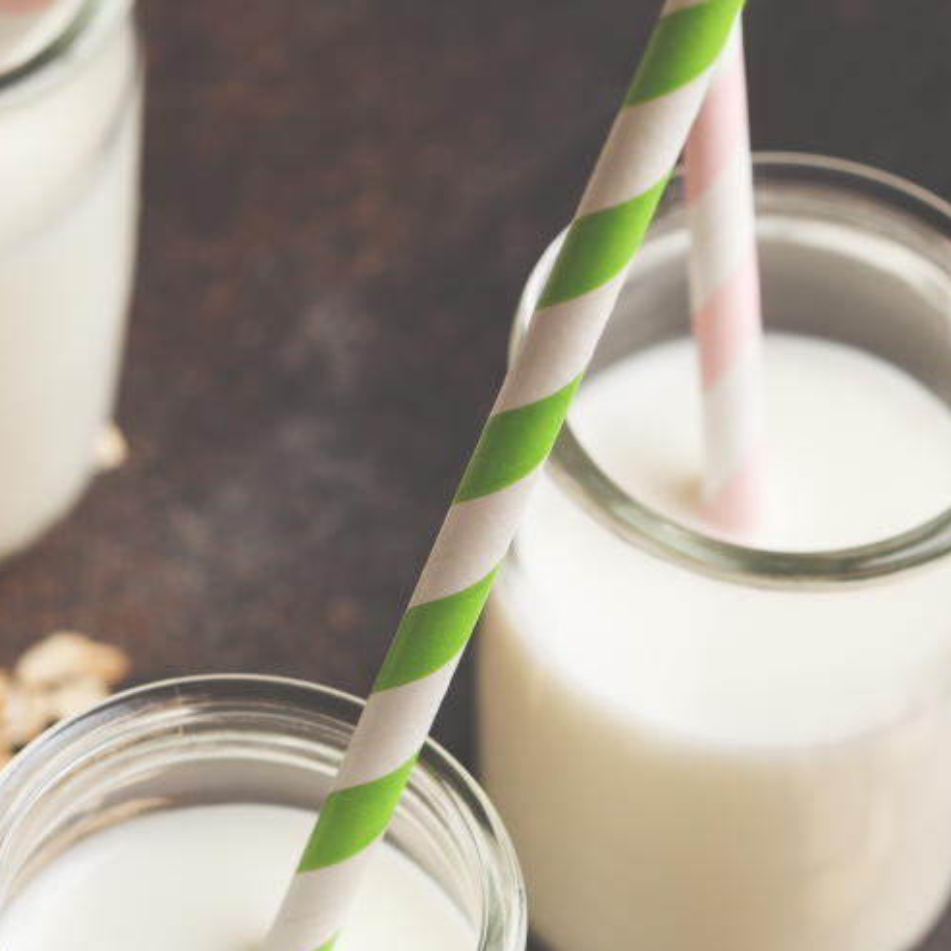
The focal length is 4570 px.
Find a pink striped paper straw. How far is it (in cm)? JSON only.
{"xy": [726, 299], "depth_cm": 51.5}
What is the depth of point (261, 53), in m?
0.651
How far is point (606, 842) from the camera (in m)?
0.547
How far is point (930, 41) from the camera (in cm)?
64.6
